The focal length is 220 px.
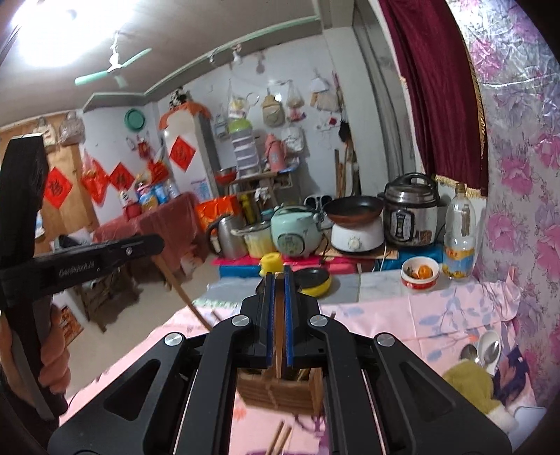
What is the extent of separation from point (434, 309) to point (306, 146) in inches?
83.23

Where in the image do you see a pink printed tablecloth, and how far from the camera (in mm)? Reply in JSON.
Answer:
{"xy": [403, 325], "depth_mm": 398}

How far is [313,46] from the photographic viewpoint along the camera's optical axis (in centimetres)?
172.0

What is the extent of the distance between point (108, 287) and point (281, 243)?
166.0 cm

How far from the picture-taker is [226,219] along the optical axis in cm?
105.0

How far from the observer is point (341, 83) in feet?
5.642

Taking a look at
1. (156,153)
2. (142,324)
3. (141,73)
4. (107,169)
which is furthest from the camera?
(156,153)

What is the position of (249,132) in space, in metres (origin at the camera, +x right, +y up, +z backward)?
(-0.306, 0.901, -1.987)

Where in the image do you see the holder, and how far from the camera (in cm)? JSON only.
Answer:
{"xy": [277, 392], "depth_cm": 25.4}

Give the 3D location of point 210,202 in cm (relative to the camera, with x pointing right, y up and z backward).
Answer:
(-69.5, 21.8, -206.8)

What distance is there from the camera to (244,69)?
6.640ft

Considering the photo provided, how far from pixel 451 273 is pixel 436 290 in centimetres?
8.7

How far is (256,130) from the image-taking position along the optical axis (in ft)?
7.442

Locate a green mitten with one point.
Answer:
(469, 389)

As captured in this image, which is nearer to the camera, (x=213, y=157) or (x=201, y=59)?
(x=201, y=59)

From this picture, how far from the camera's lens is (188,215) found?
2008 mm

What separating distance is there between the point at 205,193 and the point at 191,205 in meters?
0.343

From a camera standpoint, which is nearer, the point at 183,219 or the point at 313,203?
the point at 183,219

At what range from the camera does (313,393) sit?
0.767 feet

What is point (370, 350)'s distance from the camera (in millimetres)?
65
